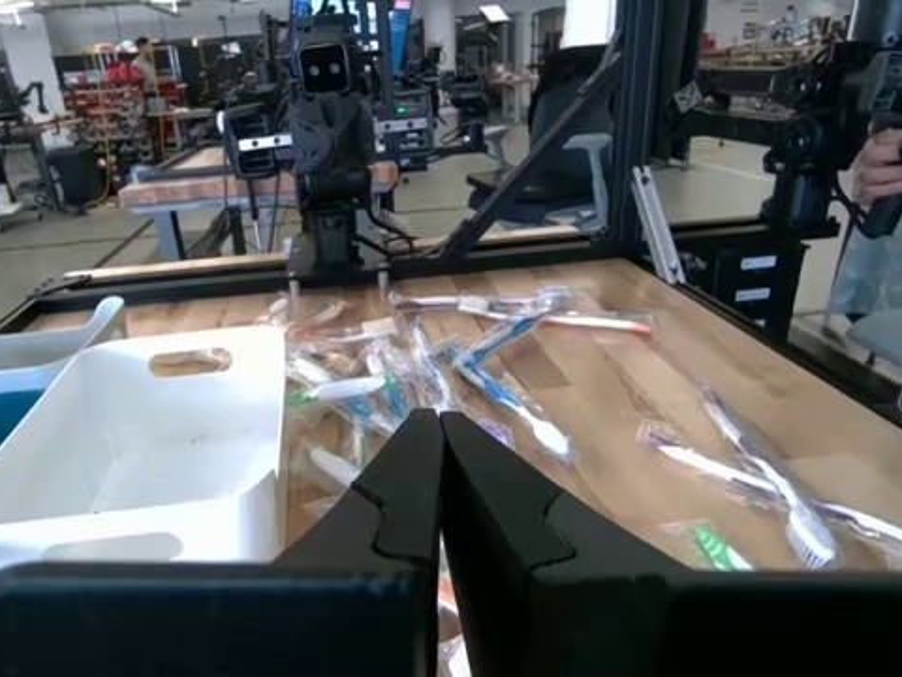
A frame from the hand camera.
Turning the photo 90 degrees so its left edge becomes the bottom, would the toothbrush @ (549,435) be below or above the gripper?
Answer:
above
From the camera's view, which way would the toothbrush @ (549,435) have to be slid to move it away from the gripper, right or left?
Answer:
right
